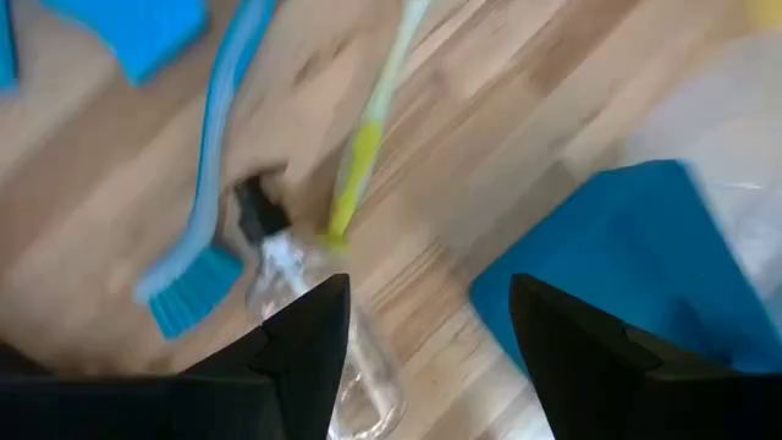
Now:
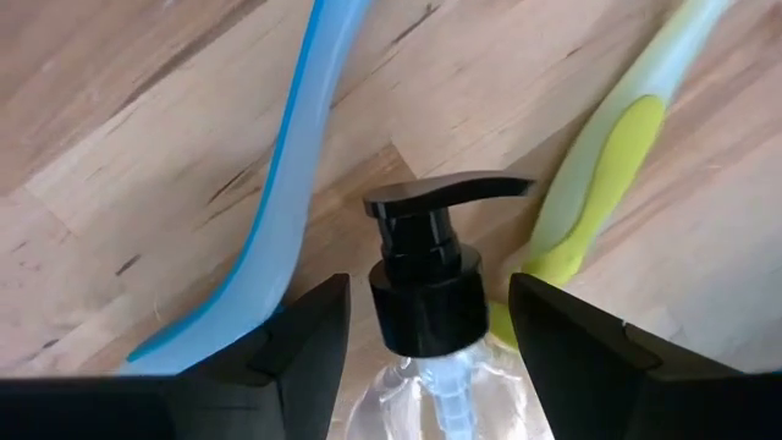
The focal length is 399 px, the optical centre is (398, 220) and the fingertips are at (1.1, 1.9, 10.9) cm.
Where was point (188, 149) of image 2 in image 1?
[166, 170]
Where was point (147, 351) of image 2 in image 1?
[156, 271]
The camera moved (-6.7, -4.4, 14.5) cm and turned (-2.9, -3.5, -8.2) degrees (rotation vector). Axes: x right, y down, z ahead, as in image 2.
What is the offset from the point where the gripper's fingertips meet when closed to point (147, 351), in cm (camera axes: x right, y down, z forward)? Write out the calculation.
In image 1: (156, 271)
Lens distortion: small
Without the rotation = (156, 271) rotated by (2.9, 3.5, 8.2) degrees = (186, 217)
Parallax in y = 217 − 351 = -134 px
Pixels from centre = 217 − 220 = -3 px
Depth = (focal length × move down − pixels from centre × move ahead) ÷ parallax = (399 × (-4.4) − (-3) × 14.5) ÷ (-134) = (-1755.6 − (-43.5)) ÷ (-134) = -1712.1 ÷ (-134) = 12.8 cm
Right of the camera ≈ -8.2 cm
Down from the camera ≈ 4.3 cm
From the fingertips = (right, down, depth) − fingertips = (-8.2, 4.3, 12.8) − (1.1, 1.9, 10.9) = (-9.3, 2.4, 1.9) cm
Would closing now pinch that exact spot? no
